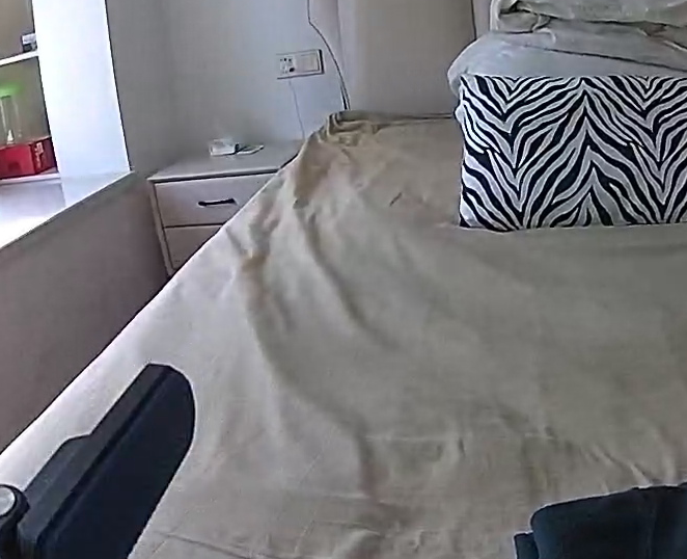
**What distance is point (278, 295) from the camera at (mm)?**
795

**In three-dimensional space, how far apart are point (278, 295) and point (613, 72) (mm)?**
668

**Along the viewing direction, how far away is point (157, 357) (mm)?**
683

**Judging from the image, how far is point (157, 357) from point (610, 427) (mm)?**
467

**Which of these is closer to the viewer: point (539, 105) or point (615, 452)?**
point (615, 452)

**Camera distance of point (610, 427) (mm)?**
472

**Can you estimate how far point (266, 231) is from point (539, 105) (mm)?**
481

